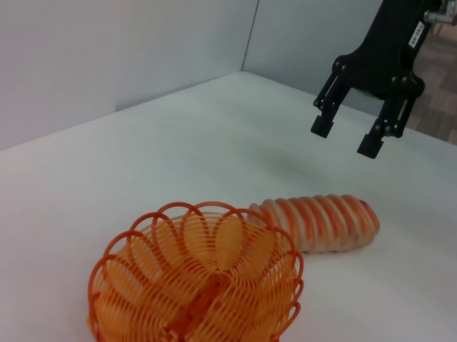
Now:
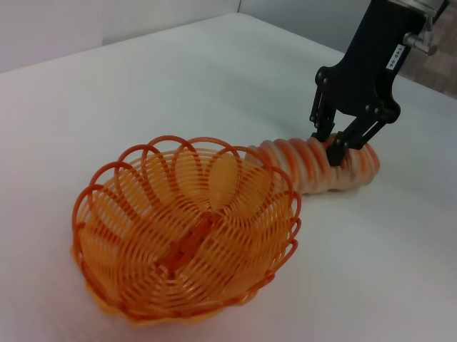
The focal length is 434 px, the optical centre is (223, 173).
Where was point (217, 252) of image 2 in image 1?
[225, 314]
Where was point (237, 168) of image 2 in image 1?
[242, 229]
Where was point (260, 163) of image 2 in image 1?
[264, 224]
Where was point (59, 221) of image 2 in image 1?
[75, 288]
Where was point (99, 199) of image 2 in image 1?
[113, 268]
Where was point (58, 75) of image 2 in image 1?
[74, 143]
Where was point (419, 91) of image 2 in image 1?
[419, 140]
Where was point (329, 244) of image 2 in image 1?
[334, 302]
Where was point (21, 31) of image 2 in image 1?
[41, 106]
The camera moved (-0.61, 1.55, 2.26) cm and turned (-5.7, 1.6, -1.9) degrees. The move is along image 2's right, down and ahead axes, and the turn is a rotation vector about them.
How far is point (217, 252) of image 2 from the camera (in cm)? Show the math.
In image 1: (225, 314)
Lens distortion: small
Without the rotation = (225, 314) rotated by (5.7, -1.6, 1.9) degrees = (209, 267)
Disparity in y = 267 - 252 = 15 px
Pixels from centre = 267 - 173 = 94 px
Depth = (focal length × move down - pixels from centre × move ahead) / disparity = (434 × 1.55 - 94 × 2.26) / 15 = (672.7 - 212.44) / 15 = 460.26 / 15 = 30.7 cm
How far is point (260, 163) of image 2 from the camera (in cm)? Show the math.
In image 1: (264, 224)
Lens distortion: small
Without the rotation = (264, 224) rotated by (5.7, -1.6, 1.9) degrees = (251, 182)
Disparity in y = 182 - 163 = 19 px
Pixels from centre = 182 - 173 = 9 px
Depth = (focal length × move down - pixels from centre × move ahead) / disparity = (434 × 1.55 - 9 × 2.26) / 19 = (672.7 - 20.34) / 19 = 652.36 / 19 = 34.3 cm
